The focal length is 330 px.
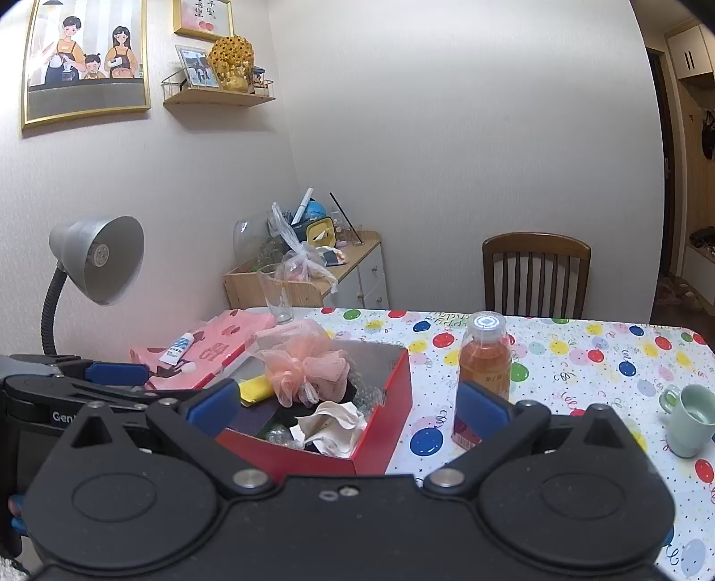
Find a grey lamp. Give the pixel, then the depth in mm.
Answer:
[96,262], 379 mm

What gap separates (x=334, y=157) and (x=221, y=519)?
1419mm

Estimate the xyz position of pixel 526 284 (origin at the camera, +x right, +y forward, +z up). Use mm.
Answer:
(712, 1223, 79)

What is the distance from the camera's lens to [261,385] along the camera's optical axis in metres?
0.44

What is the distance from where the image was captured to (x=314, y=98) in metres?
1.21

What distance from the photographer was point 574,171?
97.2 centimetres

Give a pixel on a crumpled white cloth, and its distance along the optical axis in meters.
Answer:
(333,424), 0.336 meters

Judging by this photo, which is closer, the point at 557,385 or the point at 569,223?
the point at 557,385

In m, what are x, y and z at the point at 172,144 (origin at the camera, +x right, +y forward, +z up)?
(-0.511, 0.777, 0.460)

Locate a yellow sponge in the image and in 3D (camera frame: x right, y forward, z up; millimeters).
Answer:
[257, 386], at (-129, 439, -114)

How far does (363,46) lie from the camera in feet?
3.42

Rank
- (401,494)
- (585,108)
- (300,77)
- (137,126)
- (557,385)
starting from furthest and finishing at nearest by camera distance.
(300,77)
(585,108)
(137,126)
(557,385)
(401,494)

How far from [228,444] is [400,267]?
116.1 centimetres

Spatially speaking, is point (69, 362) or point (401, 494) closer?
point (401, 494)

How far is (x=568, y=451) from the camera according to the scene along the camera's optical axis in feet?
0.20

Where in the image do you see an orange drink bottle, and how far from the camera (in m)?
(484, 366), 0.332 m

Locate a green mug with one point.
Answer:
(690, 420)

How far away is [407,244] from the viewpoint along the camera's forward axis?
136.5 cm

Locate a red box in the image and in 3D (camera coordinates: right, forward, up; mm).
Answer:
(384, 429), at (39, 373, -147)

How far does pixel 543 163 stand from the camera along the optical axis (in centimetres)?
101.3

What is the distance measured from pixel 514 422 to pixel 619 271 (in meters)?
1.44

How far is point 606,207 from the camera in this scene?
0.97m

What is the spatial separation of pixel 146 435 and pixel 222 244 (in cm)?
101.7
